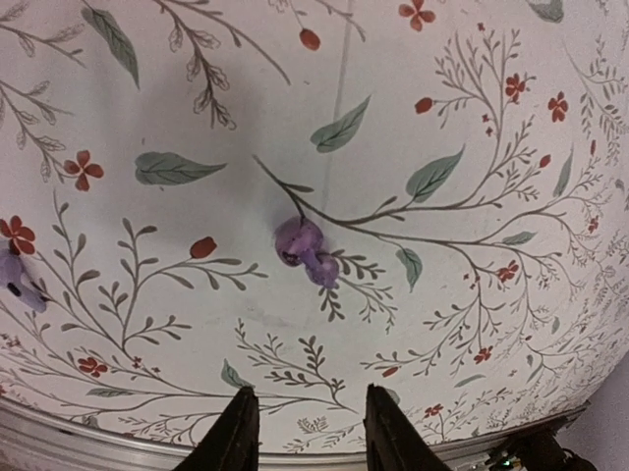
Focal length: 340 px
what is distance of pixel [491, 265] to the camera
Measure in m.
0.164 meters, roughly.

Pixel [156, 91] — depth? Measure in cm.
Roughly 9.5 centimeters from the viewpoint.

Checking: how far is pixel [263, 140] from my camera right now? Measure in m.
It's 0.111 meters away.

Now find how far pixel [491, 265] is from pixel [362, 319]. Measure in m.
Just about 0.078 meters.

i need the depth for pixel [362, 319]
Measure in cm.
Approximately 15.8 centimeters.

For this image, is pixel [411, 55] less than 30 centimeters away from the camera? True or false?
True.

